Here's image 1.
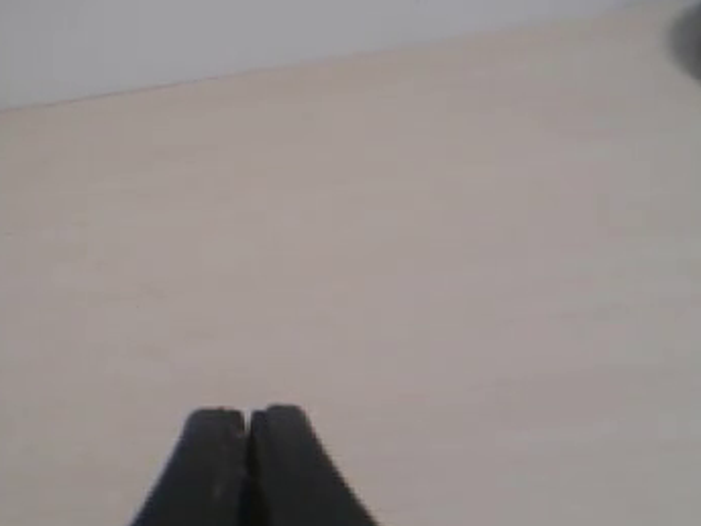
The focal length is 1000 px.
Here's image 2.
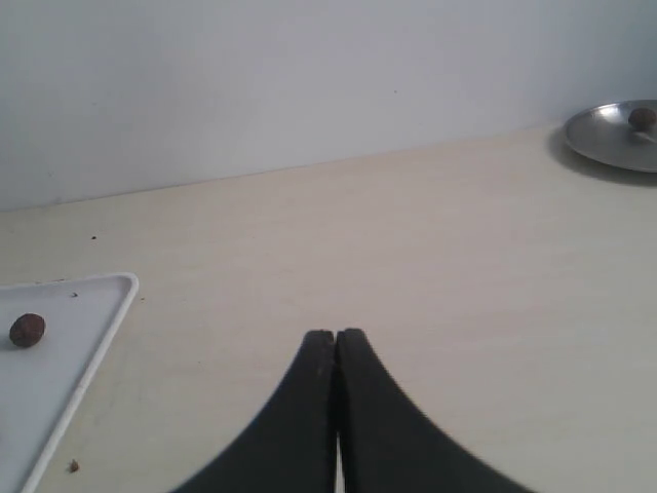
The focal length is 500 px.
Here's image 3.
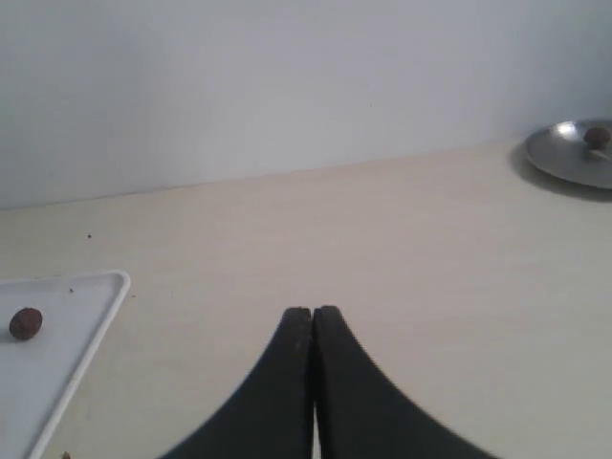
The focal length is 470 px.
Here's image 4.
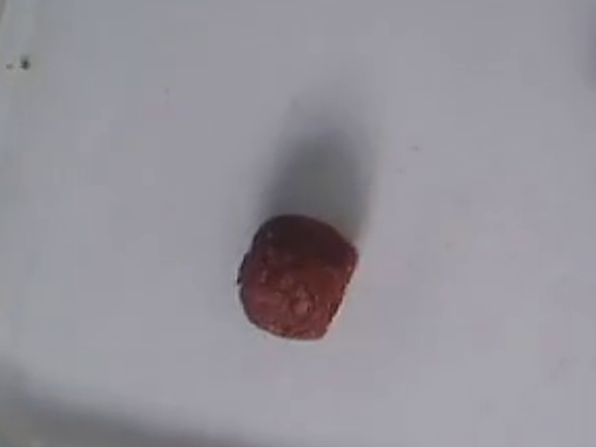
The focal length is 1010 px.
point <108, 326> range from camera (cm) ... 25
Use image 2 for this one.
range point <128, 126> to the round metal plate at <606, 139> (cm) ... 58
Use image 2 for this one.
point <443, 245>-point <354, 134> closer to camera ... point <443, 245>
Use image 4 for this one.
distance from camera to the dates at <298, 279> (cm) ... 23
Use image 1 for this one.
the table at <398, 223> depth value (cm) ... 50
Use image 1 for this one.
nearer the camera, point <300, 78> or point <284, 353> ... point <284, 353>
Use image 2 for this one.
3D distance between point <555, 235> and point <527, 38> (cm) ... 27
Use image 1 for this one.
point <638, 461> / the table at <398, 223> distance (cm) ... 17
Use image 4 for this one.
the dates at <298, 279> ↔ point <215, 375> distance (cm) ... 4
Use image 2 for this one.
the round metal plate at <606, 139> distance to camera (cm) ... 59
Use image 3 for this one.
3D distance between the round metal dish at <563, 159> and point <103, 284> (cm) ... 56
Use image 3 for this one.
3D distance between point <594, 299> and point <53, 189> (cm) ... 69
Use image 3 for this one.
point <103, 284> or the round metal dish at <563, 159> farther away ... round metal dish at <563, 159>
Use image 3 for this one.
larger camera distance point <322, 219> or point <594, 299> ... point <322, 219>
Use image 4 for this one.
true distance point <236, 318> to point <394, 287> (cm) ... 4
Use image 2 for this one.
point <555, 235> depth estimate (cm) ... 46
